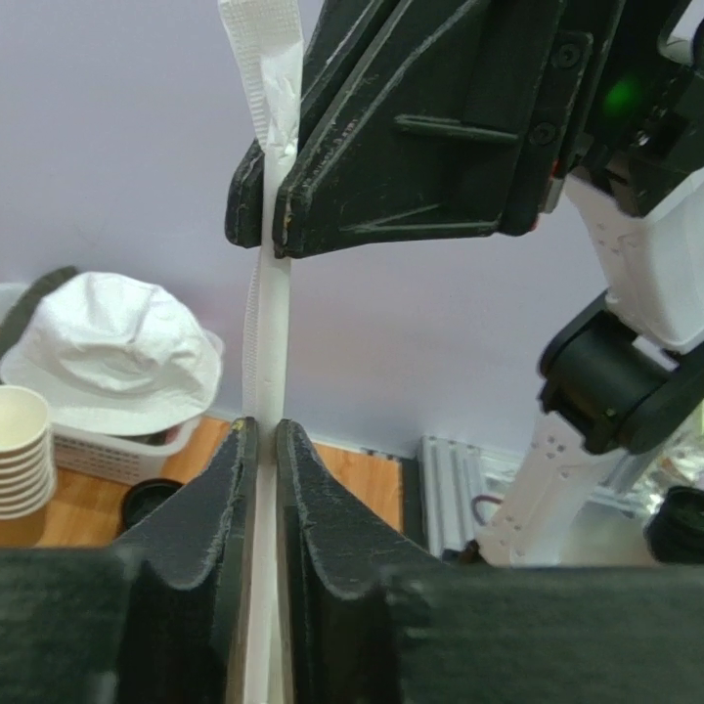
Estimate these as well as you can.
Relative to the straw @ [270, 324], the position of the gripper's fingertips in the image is lower.
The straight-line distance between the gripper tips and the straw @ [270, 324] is 2.9 centimeters.
